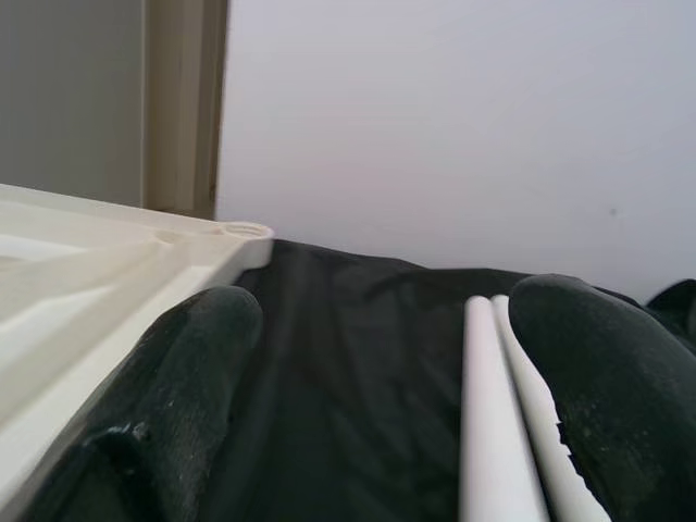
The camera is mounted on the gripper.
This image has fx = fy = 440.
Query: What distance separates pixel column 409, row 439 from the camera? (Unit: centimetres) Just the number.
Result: 23.8
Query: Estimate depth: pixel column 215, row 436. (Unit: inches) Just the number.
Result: 2.9
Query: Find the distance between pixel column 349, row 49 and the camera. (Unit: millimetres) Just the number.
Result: 518
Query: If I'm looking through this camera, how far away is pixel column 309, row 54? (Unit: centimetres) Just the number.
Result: 52.6
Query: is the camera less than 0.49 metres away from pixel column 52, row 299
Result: yes
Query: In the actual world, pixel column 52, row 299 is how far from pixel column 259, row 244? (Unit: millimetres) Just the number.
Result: 192
